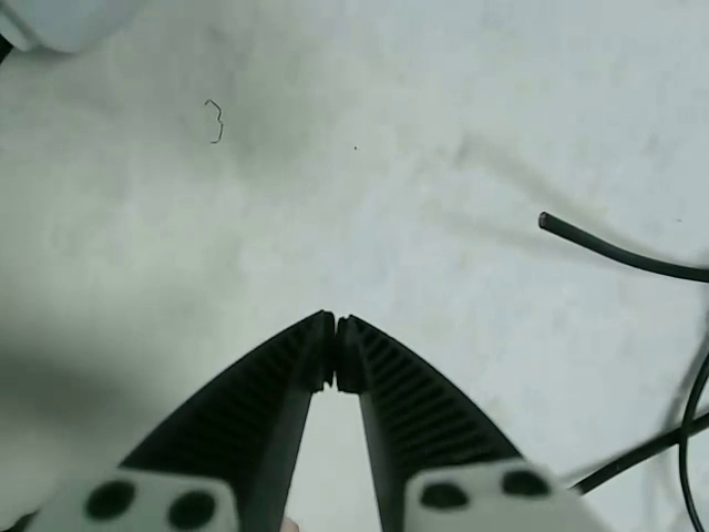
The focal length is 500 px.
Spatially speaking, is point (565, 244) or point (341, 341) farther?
point (565, 244)

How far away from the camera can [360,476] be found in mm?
215

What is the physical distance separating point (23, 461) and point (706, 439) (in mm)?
287

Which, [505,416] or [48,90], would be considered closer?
[48,90]

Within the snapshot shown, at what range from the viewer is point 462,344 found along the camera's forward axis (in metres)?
0.198

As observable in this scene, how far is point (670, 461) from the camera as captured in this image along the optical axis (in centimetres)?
21.9

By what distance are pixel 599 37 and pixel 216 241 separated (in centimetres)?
15.0

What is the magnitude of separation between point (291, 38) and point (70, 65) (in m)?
0.073

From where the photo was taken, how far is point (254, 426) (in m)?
0.091

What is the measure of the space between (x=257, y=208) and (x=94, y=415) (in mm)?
107

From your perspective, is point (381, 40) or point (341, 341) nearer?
point (341, 341)

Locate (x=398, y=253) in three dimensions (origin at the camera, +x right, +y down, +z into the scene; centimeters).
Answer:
(1.9, -0.2, 18.6)

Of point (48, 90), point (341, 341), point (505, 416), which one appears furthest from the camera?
point (505, 416)

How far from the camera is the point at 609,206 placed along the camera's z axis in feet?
0.609

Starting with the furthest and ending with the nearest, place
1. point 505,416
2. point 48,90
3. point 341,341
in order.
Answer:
point 505,416 > point 48,90 > point 341,341

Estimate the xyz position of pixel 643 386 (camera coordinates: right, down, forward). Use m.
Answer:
(0.121, 0.052, 0.207)

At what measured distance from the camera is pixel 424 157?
7.01 inches

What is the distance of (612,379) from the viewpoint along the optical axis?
0.673 ft

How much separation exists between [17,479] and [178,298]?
0.355ft

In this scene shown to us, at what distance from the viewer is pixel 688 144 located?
18.2 centimetres

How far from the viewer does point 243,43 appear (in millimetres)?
166

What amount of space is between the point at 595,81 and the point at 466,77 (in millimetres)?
45

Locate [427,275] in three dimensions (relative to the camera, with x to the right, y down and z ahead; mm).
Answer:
(30, 6, 189)
